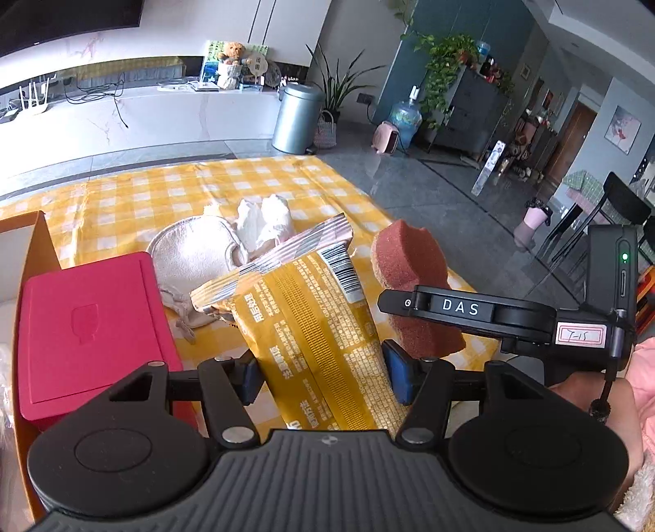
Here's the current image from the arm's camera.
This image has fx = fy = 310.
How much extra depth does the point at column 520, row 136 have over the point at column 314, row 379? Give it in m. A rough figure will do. about 3.55 m
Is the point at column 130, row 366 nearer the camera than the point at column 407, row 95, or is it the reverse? the point at column 130, row 366
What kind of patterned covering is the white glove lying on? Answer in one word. Tablecloth
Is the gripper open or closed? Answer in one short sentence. The gripper is partly open, with its jaws apart around the packet.
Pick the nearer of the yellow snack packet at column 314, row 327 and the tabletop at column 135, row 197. the yellow snack packet
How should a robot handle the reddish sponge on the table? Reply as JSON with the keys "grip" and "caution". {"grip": "pinch it gently across its sides", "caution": "it is soft, so avoid squashing it"}
